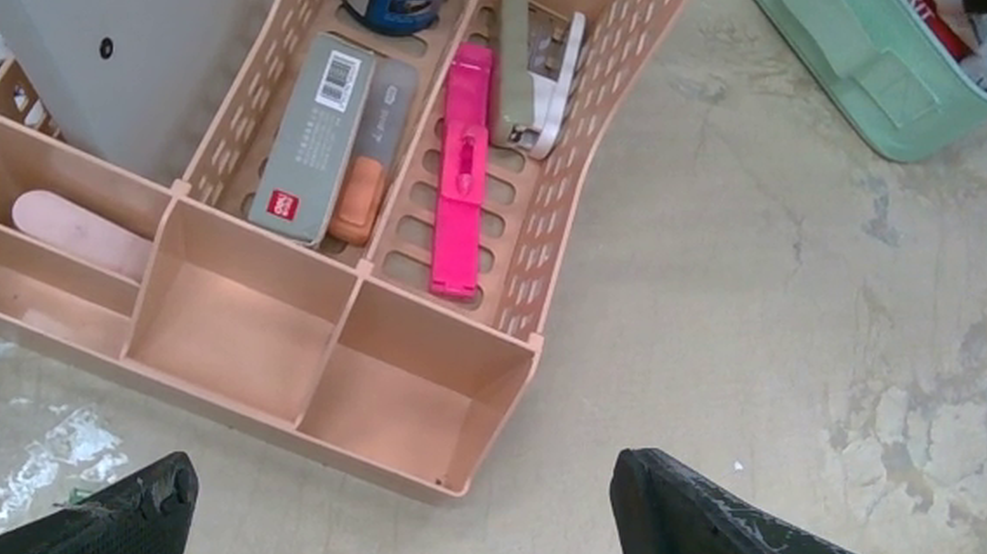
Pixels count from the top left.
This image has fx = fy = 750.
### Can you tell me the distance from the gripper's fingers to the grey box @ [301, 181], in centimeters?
22.9 cm.

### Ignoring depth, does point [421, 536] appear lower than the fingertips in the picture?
Yes.

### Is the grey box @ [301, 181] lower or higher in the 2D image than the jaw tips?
Higher.

